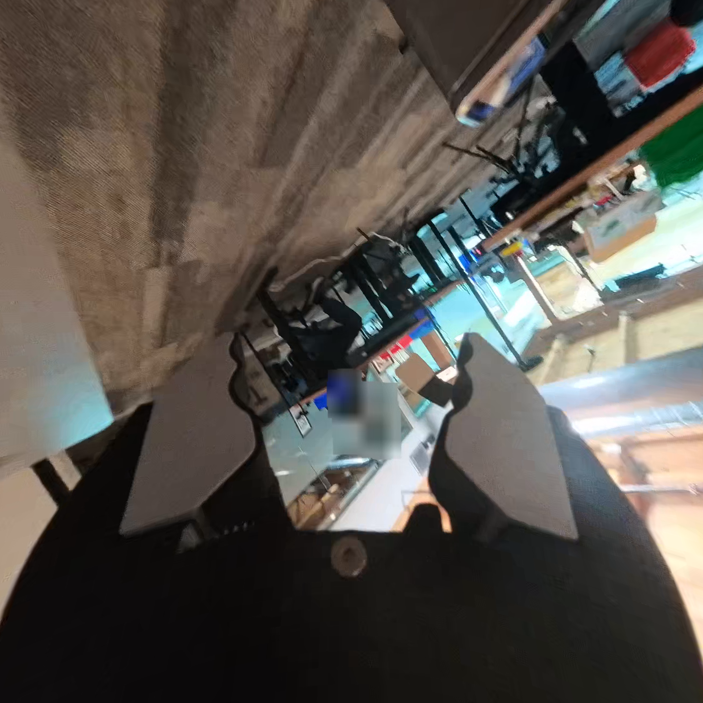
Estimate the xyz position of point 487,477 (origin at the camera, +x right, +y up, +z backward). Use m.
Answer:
(0.030, -0.028, -0.066)

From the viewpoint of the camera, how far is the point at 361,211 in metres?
2.001

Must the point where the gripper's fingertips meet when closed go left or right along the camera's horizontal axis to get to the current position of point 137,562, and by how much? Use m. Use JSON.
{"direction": "left", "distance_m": 0.037}

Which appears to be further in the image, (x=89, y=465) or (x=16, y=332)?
(x=89, y=465)

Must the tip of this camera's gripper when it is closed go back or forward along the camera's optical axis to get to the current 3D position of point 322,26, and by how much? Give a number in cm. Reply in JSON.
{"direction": "forward", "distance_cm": 62.8}

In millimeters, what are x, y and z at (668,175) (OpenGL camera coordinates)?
(747, 415, -694)

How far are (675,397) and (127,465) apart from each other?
13.671ft

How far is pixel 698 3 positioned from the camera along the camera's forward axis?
840 mm

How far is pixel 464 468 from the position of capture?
2.66 inches

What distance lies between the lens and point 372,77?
1.018 meters

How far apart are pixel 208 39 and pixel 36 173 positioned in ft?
1.648

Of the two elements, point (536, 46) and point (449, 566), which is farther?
point (536, 46)

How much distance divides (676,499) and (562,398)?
1223mm

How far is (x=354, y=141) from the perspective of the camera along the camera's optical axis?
1275 millimetres

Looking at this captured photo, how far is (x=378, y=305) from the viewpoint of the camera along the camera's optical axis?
2.800 metres

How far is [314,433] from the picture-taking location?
13.730 ft

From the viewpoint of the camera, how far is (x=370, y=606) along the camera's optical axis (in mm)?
44

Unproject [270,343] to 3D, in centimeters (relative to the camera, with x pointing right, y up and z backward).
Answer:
(-111.3, 10.3, -404.9)

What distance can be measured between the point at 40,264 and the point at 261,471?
9.2 cm

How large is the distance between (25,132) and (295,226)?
1121 mm

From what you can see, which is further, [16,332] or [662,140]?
[662,140]

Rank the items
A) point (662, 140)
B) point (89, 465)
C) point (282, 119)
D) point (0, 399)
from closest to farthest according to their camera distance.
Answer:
1. point (0, 399)
2. point (662, 140)
3. point (282, 119)
4. point (89, 465)

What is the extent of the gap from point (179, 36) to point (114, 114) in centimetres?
22.3

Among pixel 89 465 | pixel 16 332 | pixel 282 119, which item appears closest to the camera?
pixel 16 332

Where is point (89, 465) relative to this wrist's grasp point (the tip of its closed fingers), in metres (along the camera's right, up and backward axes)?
(-2.701, -1.188, -2.903)

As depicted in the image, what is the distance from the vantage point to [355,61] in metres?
0.922

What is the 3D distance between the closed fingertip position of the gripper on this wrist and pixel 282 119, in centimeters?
112.7
